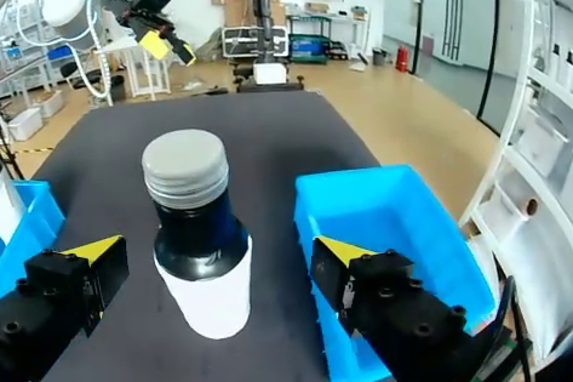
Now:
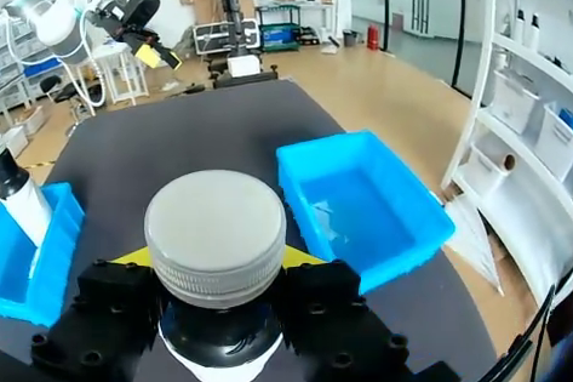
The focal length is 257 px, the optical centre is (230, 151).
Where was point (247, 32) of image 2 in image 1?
[276, 39]
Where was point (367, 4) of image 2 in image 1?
[399, 24]
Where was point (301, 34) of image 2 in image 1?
[330, 48]
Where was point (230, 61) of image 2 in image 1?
[256, 67]
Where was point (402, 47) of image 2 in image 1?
[431, 72]
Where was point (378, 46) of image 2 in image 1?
[407, 68]
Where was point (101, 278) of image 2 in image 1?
on the gripper
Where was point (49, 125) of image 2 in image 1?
[65, 110]
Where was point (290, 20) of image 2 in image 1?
[320, 32]
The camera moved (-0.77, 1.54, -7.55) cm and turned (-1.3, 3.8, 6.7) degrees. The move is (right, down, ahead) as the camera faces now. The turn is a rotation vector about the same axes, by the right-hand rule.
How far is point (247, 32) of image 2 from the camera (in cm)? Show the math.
Same point in image 1: (276, 39)
Lens distortion: too large to triangulate
Depth ≈ 345.3 cm
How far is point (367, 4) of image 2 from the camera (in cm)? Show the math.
Same point in image 1: (399, 24)
Lens distortion: too large to triangulate
Depth ≈ 358.8 cm
